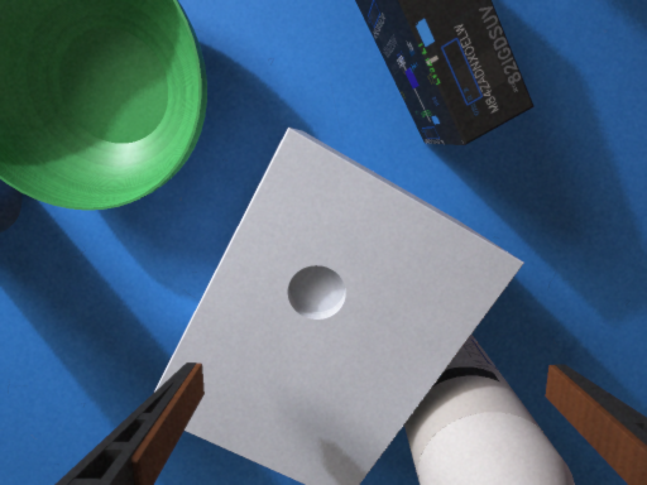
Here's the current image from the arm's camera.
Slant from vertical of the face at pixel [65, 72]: 88 degrees
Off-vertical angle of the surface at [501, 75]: 90 degrees
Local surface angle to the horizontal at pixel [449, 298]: 0 degrees
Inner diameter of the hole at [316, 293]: 2 centimeters
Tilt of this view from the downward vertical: 16 degrees
